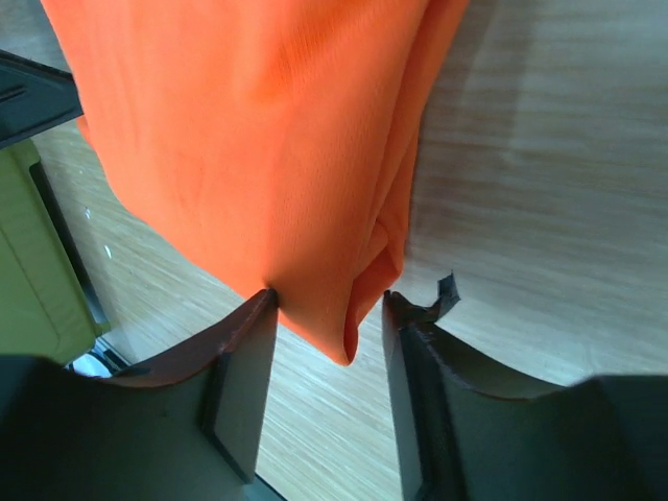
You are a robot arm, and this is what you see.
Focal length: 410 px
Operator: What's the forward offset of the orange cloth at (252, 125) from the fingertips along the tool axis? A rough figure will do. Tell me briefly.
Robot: That'd be 5 centimeters.
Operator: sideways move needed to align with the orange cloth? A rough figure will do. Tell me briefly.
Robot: Probably 3 centimeters left.
